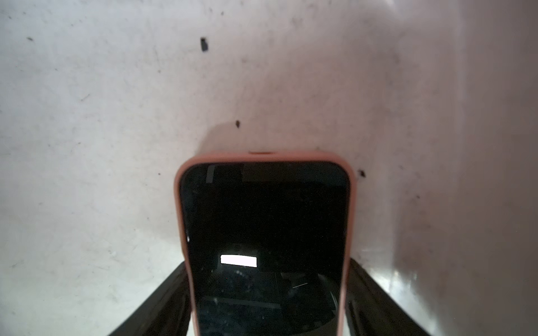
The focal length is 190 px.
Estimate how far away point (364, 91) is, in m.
0.075
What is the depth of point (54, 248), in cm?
11.4
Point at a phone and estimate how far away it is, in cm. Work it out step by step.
Location: (264, 208)
Edge pixels: (182, 244), (350, 243)
Span in pixels = √((350 - 182)² + (244 - 243)²) = 168 px
True span ≈ 7.3 cm
Depth = focal length · true span / span in pixels = 190 · 7.3 / 168 = 8.3 cm
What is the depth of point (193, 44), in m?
0.078
